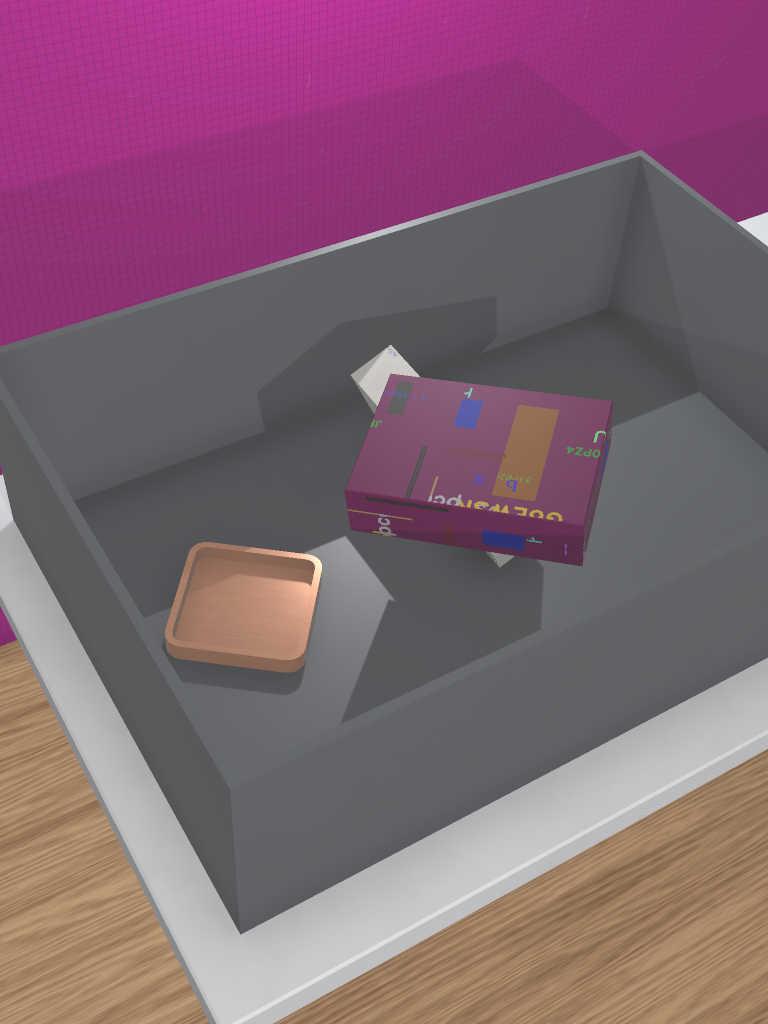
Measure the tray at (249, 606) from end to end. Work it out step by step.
Real size ≈ 10.4 cm
Edge pixels: (175, 597), (314, 615)
Size in pixels = √((314 - 175)² + (615 - 597)²) = 140 px
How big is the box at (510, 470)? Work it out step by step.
Real size ≈ 16.9 cm
Edge pixels: (361, 447), (600, 484)
Size in pixels = √((600 - 361)² + (484 - 447)²) = 242 px
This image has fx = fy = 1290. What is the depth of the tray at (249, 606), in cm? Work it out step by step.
Depth = focal length · real size / size in pixels = 1290 · 10.4 / 140 = 95.8 cm
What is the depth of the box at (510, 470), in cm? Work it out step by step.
Depth = focal length · real size / size in pixels = 1290 · 16.9 / 242 = 90.1 cm
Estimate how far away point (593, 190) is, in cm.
112.8
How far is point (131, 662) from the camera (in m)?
0.799
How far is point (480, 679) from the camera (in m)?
0.748
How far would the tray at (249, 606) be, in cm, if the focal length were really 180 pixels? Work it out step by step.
Depth = focal length · real size / size in pixels = 180 · 10.4 / 140 = 13.4 cm
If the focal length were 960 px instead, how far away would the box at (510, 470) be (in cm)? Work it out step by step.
Depth = focal length · real size / size in pixels = 960 · 16.9 / 242 = 67.0 cm
